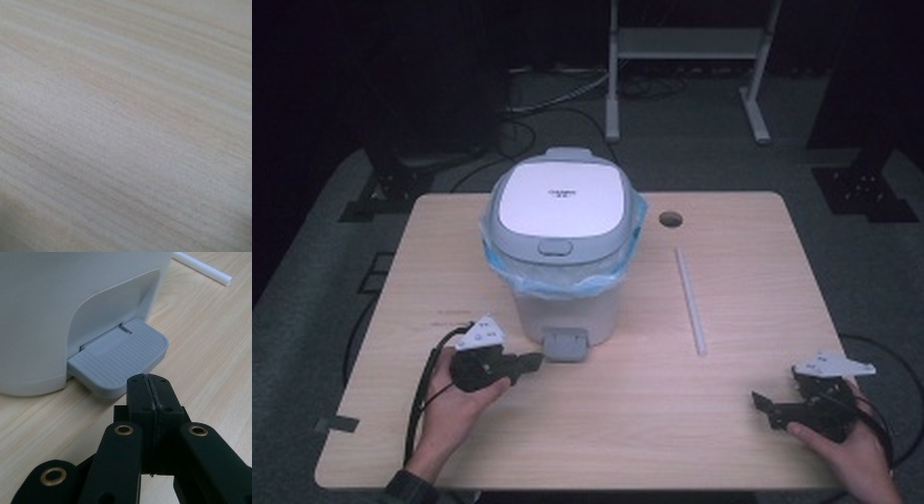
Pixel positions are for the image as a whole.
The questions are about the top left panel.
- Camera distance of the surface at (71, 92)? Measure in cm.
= 12.5
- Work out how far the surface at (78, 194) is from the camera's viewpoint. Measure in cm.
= 10.7
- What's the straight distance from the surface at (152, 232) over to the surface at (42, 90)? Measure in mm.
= 59
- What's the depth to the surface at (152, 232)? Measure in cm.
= 10.3
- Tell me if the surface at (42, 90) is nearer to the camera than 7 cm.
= no
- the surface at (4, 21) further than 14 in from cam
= no
